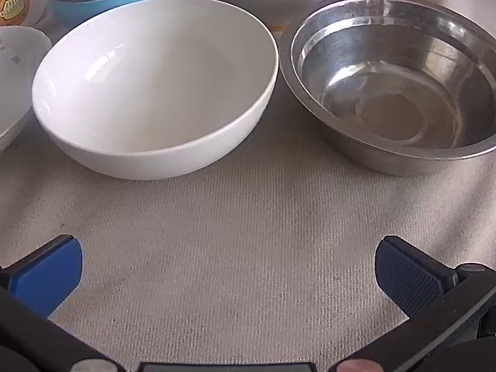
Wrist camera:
Prompt: Suppose a fan blew on the orange label at (10, 5) from the side that faces away from the centre of the picture. Which way would it get pushed, left or right?
Response: Right

Prompt: Suppose someone pokes the orange label at (10, 5) so it slides right in the picture; does it go toward the centre or away from the centre of the frame?
Response: Toward the centre

